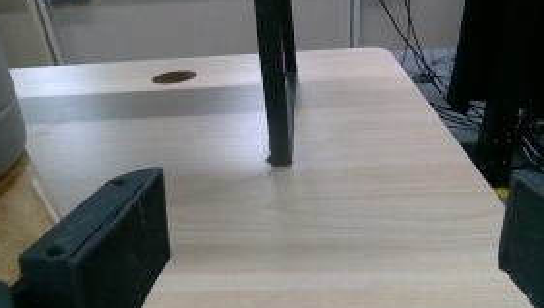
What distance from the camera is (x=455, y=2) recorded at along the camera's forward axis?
4.496 ft

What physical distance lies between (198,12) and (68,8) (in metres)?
0.428

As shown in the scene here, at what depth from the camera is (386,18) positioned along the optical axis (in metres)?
1.406

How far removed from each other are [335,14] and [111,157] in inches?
50.07

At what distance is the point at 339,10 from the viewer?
55.23 inches

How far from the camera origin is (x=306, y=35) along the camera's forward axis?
1.453 m

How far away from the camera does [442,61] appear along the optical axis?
4.744 feet

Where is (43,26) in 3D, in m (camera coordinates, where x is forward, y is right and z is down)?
(1.434, -0.751, -0.422)

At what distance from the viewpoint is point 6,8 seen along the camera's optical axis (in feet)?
4.631

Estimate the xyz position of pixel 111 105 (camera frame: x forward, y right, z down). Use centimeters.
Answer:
(35.3, -13.1, -4.0)

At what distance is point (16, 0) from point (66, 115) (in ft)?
4.346

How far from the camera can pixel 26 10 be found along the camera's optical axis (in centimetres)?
140.7

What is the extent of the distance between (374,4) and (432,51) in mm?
267

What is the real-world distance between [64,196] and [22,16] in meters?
1.450

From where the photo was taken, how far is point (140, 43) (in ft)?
4.894

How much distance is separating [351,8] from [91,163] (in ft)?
4.253

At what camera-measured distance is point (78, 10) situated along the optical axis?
1.442 m

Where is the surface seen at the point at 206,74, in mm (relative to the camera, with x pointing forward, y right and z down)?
(407, -62, -76)
